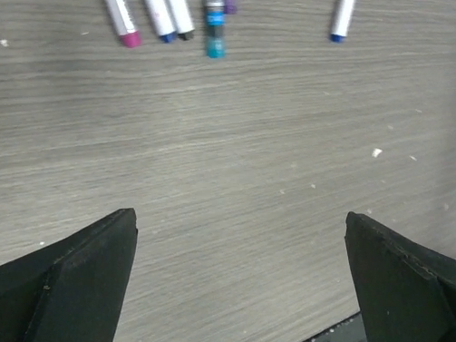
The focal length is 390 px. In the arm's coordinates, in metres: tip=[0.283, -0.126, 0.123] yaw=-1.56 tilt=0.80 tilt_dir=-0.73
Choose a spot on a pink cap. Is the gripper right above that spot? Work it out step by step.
Pink cap: at (130, 39)
Where the gripper would land: (136, 154)
Error right in the picture ≈ -0.003 m
Error up in the picture ≈ 0.066 m
Picture right, in the arm's axes = (cos(yaw), sin(yaw)) = (cos(-1.56), sin(-1.56)) = (0.011, -1.000)
Picture up, in the arm's axes = (-sin(yaw), cos(yaw)) = (1.000, 0.011)
Move = error right × picture right + error up × picture up = -0.003 × (0.011, -1.000) + 0.066 × (1.000, 0.011) = (0.066, 0.004) m
Goal = tip + move = (0.283, -0.126) + (0.066, 0.004) = (0.349, -0.122) m
Distance to move = √(0.066² + 0.004²) = 0.066 m
Lined up (within 0.02 m)? 0.066 ≥ 0.02, so no
